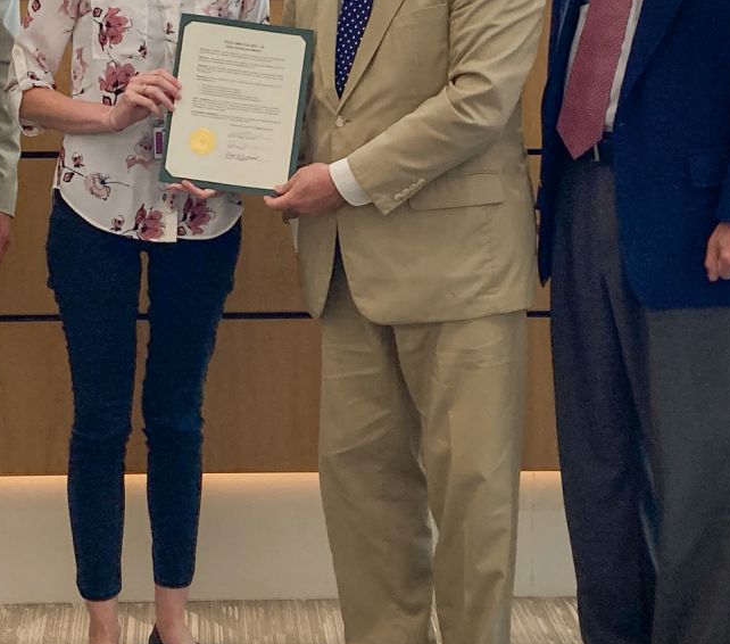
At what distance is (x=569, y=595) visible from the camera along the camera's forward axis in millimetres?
3178

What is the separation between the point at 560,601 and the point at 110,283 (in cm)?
142

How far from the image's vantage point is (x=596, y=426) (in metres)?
2.46

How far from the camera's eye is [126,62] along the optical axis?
2.26 m

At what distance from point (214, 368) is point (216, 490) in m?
0.28

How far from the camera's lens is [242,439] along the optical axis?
10.0 feet

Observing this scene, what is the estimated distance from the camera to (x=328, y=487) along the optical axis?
8.07 feet

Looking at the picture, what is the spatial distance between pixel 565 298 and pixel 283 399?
2.83ft

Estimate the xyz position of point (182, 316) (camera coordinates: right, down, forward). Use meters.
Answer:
(-0.33, -0.01, 2.37)

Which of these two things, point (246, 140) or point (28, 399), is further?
point (28, 399)

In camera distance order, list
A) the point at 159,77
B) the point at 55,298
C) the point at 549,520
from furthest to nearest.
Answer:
1. the point at 549,520
2. the point at 55,298
3. the point at 159,77

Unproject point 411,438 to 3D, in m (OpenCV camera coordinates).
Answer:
(0.08, 0.21, 2.43)

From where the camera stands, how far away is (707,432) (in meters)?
2.30

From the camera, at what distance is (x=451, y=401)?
228 cm

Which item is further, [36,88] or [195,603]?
[195,603]

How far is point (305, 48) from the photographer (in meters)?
2.20

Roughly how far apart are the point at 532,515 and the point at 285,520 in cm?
57

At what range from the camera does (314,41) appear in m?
2.20

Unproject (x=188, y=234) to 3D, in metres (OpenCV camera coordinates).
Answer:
(-0.31, -0.15, 2.30)

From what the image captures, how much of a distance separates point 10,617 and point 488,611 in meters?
1.21

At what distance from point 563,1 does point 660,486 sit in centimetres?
86

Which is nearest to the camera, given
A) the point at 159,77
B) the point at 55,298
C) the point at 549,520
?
the point at 159,77

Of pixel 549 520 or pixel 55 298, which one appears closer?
pixel 55 298
